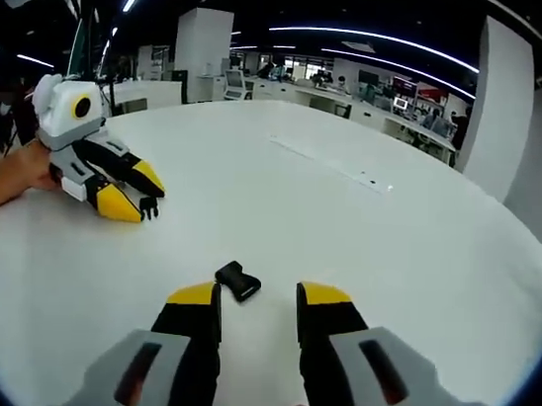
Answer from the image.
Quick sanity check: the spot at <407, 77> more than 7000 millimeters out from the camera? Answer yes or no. No
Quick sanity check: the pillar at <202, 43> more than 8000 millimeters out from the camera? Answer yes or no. No
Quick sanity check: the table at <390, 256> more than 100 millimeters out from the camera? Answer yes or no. Yes
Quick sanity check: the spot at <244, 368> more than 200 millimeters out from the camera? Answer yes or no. No
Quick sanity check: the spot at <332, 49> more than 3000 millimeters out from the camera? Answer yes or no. Yes
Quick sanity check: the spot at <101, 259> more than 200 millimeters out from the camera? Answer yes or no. No
